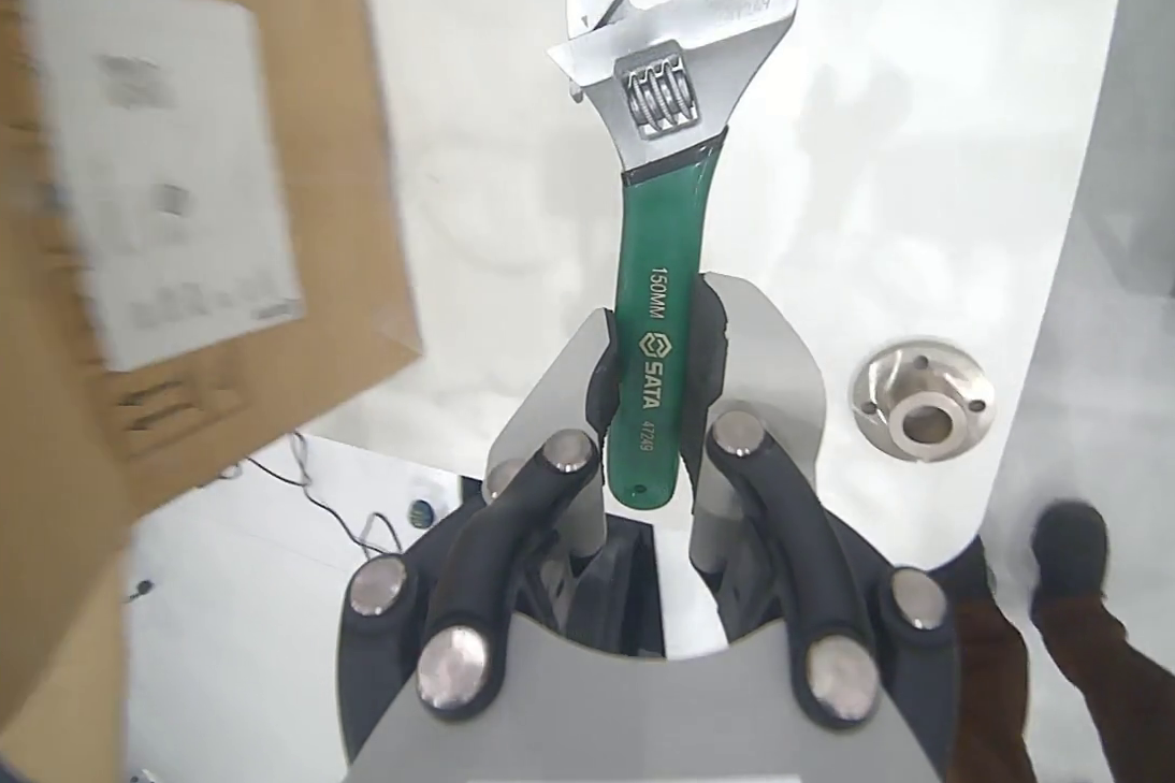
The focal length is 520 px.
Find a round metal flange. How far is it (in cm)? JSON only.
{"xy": [920, 415], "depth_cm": 21.0}
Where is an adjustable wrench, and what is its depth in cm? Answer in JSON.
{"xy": [665, 126], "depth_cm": 10.3}
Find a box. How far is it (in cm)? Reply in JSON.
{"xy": [154, 199], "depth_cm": 17.2}
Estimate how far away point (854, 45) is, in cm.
19.5
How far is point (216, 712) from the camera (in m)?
2.095
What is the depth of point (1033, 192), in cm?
18.7
